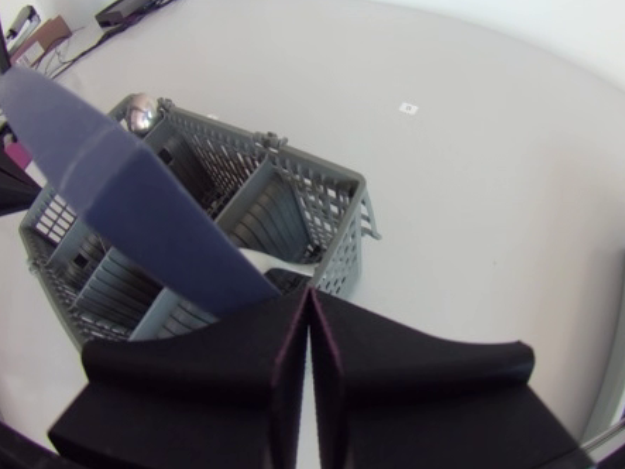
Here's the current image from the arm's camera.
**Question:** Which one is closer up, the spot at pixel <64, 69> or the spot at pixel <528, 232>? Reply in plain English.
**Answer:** the spot at pixel <528, 232>

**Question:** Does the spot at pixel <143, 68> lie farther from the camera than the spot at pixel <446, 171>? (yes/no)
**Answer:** yes

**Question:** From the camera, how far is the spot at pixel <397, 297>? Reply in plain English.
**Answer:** 9 inches from the camera.

